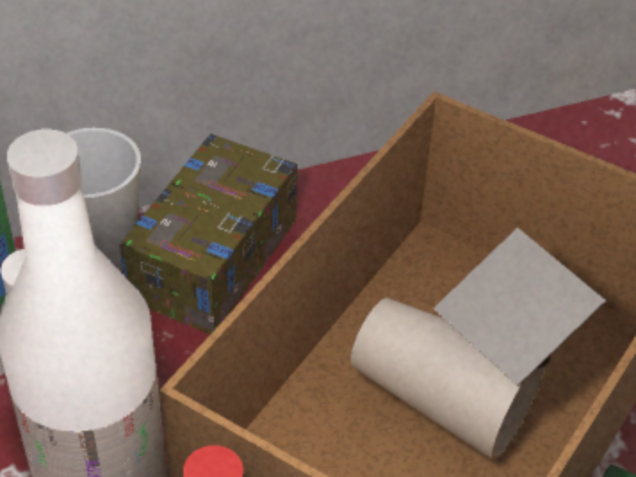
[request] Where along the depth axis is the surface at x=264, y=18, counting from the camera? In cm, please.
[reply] Measured from the camera, the surface at x=264, y=18 is 124.5 centimetres away.
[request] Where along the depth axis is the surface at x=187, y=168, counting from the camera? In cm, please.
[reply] Measured from the camera, the surface at x=187, y=168 is 87.7 centimetres away.
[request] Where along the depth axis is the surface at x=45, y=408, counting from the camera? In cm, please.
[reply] Measured from the camera, the surface at x=45, y=408 is 60.0 centimetres away.
